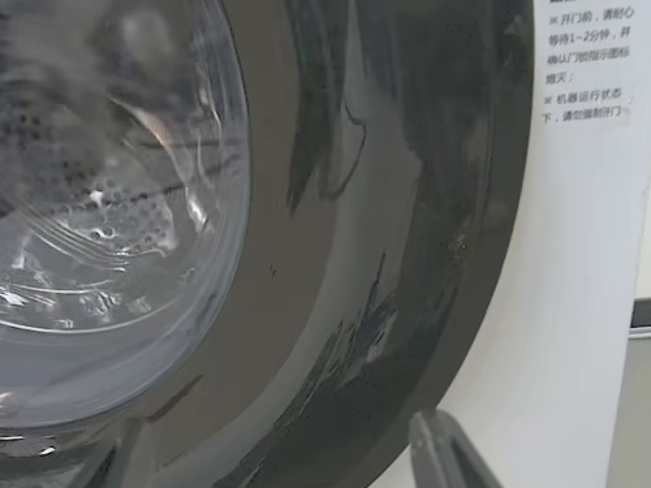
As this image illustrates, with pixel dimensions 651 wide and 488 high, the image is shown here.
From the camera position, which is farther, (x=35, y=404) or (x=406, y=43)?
(x=35, y=404)

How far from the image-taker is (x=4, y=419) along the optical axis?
303 millimetres

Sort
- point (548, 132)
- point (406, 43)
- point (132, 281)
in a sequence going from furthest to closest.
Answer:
point (132, 281)
point (548, 132)
point (406, 43)

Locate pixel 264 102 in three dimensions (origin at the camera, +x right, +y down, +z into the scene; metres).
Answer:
(-0.020, -0.045, 0.213)

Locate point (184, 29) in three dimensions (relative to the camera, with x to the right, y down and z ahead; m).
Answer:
(-0.053, -0.079, 0.243)

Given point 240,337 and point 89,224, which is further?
point 89,224

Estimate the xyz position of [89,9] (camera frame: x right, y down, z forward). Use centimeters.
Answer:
(-9.4, -9.3, 25.9)

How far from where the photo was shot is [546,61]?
9.35 inches

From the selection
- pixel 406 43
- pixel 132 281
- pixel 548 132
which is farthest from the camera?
pixel 132 281

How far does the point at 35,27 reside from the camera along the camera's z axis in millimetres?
269

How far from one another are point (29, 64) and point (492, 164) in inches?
7.96

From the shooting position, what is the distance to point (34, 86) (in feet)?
0.926

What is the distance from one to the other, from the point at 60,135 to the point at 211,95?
8.8 centimetres

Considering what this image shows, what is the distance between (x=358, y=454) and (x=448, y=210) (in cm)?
11.1

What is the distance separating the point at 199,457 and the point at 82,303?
0.100m

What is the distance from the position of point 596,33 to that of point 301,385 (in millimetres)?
166

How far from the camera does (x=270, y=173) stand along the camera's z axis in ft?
0.731

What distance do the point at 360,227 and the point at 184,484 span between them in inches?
6.03

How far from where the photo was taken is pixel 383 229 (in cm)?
22.2

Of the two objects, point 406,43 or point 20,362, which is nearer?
point 406,43

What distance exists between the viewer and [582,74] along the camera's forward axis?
0.239 meters

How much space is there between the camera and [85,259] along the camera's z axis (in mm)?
309

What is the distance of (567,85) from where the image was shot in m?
0.240
